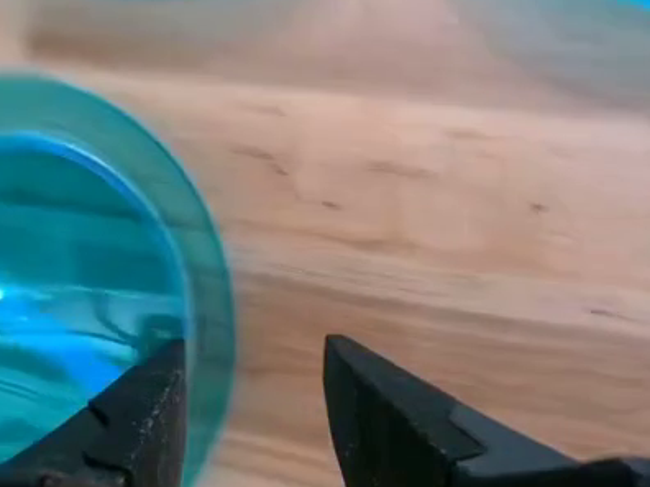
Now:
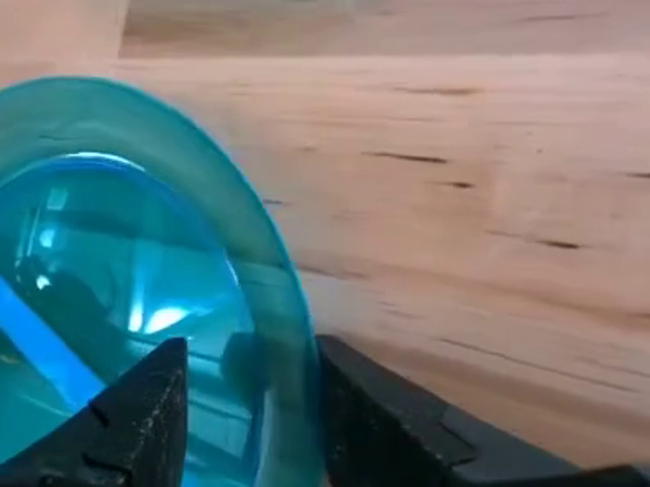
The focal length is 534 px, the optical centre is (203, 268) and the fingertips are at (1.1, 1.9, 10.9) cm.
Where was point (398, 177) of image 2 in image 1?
[242, 165]
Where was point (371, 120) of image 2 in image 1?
[224, 127]
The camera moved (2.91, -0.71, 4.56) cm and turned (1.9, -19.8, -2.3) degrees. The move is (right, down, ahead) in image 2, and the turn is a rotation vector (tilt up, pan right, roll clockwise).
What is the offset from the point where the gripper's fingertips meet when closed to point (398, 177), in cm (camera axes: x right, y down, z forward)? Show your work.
In image 1: (242, 165)
Lens distortion: small
Corrected for the turn = (242, 165) rotated by (-1.9, 19.8, 2.3) degrees = (444, 181)
Disparity in x = 444 - 398 = 46 px
Pixels from centre = 444 - 203 = 241 px
Depth = (focal length * move right - pixels from centre * move ahead) / disparity = (534 * 2.91 - 241 * 4.56) / 46 = (1553.94 - 1098.96) / 46 = 454.98 / 46 = 9.9 cm
Right of the camera = (x - centre x) * depth / focal length = (398 - 203) * 9.9 / 534 = 3.6 cm
Down from the camera = (y - centre y) * depth / focal length = (177 - 268) * 9.9 / 534 = -1.7 cm
From the fingertips = (right, down, depth) - fingertips = (3.6, -1.7, 9.9) - (1.1, 1.9, 10.9) = (2.5, -3.6, -1.0) cm
Would the fingertips close on that exact spot? no
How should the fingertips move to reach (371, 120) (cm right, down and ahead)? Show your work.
In image 1: (224, 127)
Lens distortion: small
Corrected for the turn = (224, 127) rotated by (-1.9, 19.8, 2.3) degrees = (424, 140)
Disparity in x = 424 - 371 = 53 px
Pixels from centre = 424 - 203 = 221 px
Depth = (focal length * move right - pixels from centre * move ahead) / disparity = (534 * 2.91 - 221 * 4.56) / 53 = (1553.94 - 1007.76) / 53 = 546.18 / 53 = 10.3 cm
Right of the camera = (x - centre x) * depth / focal length = (371 - 203) * 10.3 / 534 = 3.2 cm
Down from the camera = (y - centre y) * depth / focal length = (120 - 268) * 10.3 / 534 = -2.9 cm
From the fingertips = (right, down, depth) - fingertips = (3.2, -2.9, 10.3) - (1.1, 1.9, 10.9) = (2.1, -4.8, -0.6) cm
Would the fingertips close on that exact spot? no
